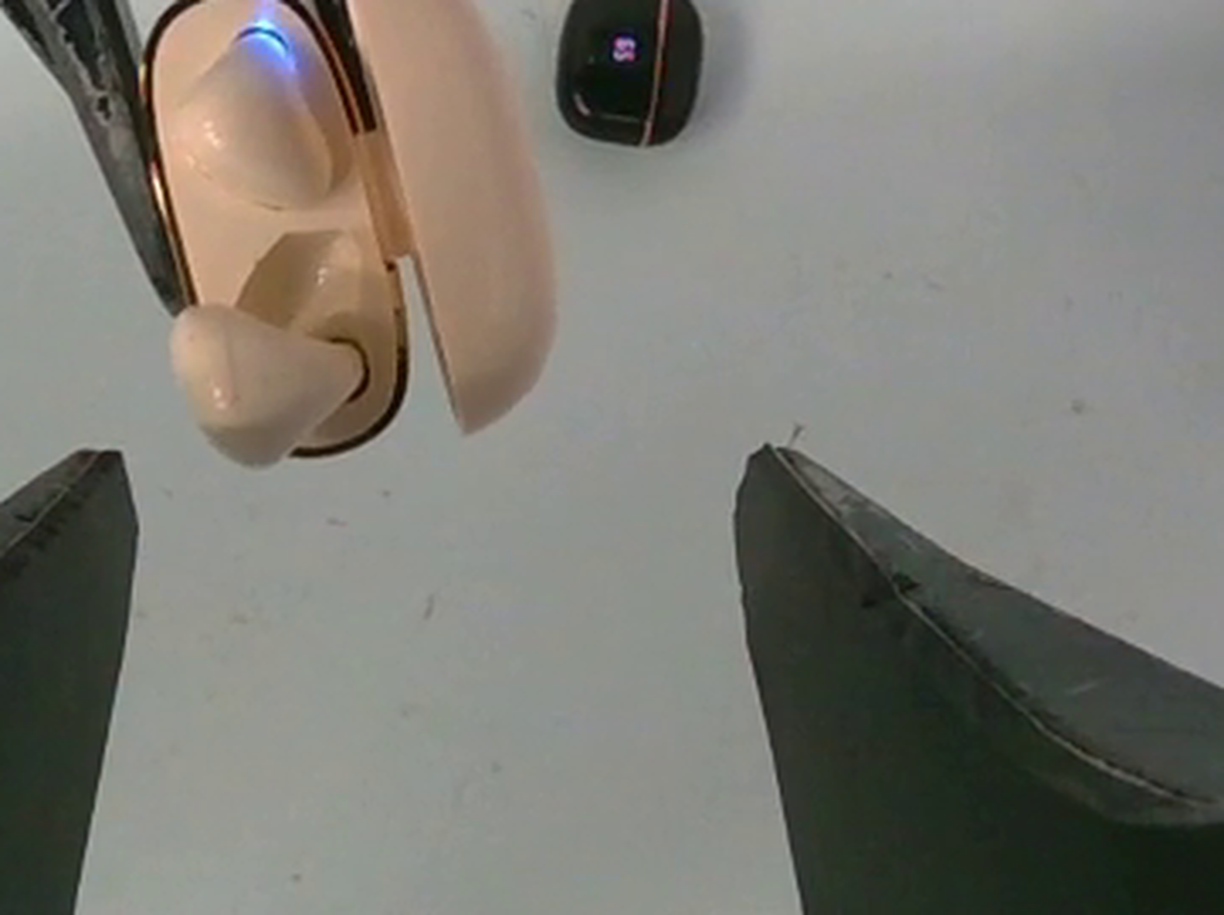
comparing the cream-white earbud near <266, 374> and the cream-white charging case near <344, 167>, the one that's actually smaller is the cream-white earbud.
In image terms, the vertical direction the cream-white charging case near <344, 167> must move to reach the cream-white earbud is down.
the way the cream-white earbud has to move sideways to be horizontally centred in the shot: right.
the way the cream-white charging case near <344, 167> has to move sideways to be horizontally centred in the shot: right.
